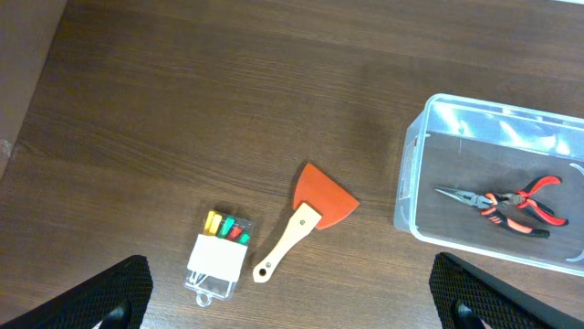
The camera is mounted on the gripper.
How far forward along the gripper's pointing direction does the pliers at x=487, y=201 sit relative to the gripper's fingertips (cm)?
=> 29.4 cm
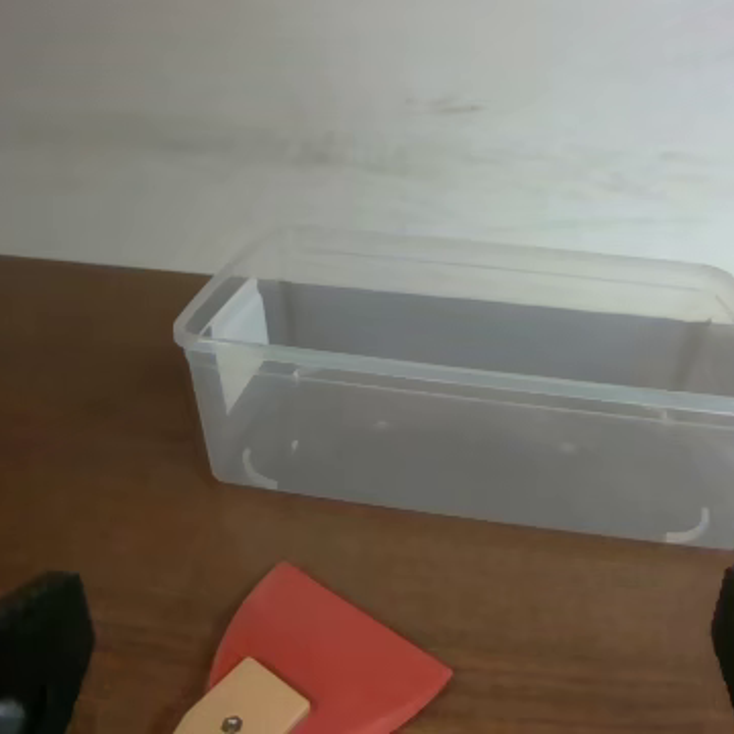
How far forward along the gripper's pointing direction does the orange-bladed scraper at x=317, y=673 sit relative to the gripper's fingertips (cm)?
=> 11.4 cm
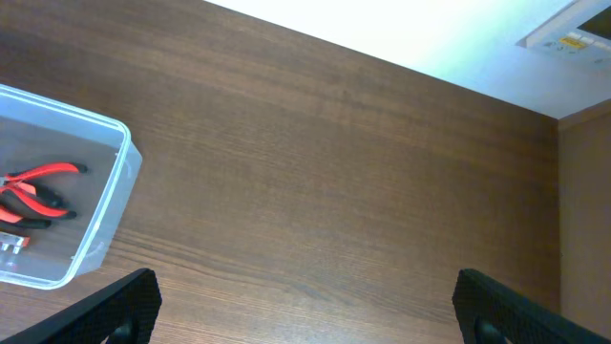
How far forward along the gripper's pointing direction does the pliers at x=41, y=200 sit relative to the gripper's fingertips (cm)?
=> 25.8 cm
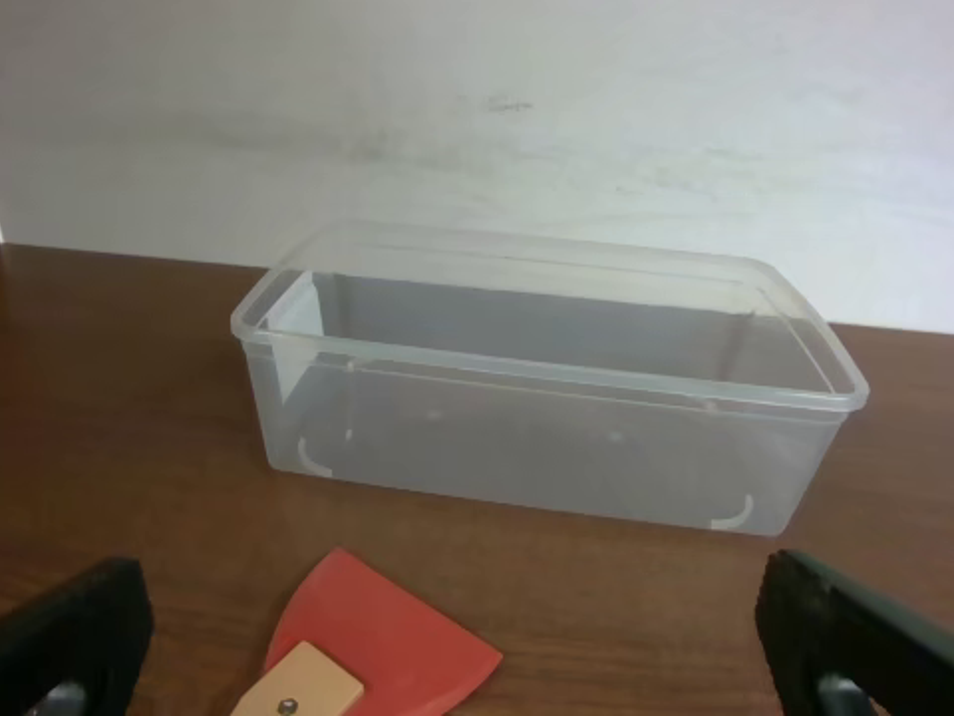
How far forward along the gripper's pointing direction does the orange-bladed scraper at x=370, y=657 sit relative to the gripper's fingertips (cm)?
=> 11.4 cm
